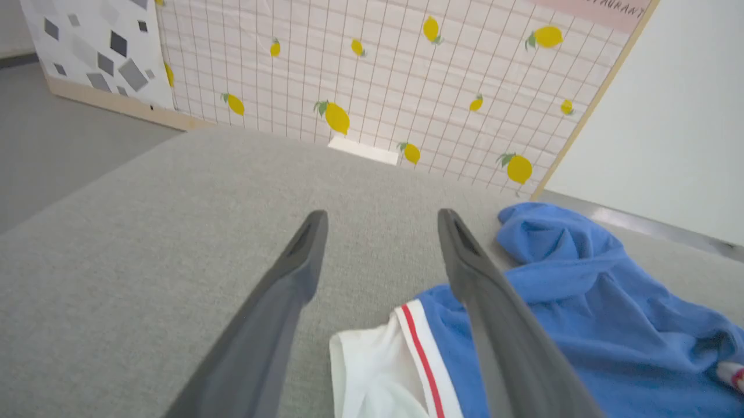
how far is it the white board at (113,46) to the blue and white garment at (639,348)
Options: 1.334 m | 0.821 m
1.334 m
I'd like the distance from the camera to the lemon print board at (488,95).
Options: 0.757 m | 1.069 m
0.757 m
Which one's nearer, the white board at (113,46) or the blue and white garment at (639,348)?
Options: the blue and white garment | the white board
the blue and white garment
